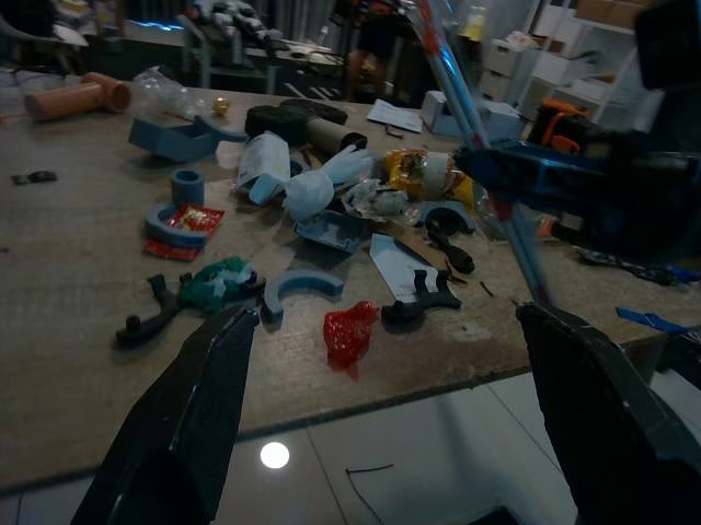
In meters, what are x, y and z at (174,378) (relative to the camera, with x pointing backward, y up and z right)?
(-0.075, -0.022, -0.031)

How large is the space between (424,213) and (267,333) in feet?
0.803

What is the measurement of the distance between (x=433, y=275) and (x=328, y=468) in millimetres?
718

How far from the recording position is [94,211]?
375mm

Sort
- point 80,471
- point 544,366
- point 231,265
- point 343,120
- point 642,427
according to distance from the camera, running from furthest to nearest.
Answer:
1. point 343,120
2. point 231,265
3. point 80,471
4. point 544,366
5. point 642,427

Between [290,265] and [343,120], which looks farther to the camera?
[343,120]

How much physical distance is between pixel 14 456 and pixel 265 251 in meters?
0.217

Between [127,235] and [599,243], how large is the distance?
1.100 feet

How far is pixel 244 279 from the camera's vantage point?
309 mm

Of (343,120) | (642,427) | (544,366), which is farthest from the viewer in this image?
(343,120)

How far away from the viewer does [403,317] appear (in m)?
0.328

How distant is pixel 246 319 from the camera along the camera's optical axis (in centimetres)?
9.9

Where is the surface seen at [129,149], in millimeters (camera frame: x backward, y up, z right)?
(-493, 116, -254)

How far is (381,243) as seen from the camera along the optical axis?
1.379 ft

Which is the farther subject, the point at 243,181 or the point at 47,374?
the point at 243,181

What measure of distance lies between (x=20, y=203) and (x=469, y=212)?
0.431 m

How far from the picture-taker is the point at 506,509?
3.139ft

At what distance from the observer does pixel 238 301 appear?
315mm

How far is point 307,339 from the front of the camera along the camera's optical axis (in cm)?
29.6

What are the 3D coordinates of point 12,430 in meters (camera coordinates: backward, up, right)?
(-0.207, -0.085, -0.164)

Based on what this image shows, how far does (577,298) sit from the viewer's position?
1.378ft

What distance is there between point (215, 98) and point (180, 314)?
52.6cm

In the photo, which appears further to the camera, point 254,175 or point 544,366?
point 254,175
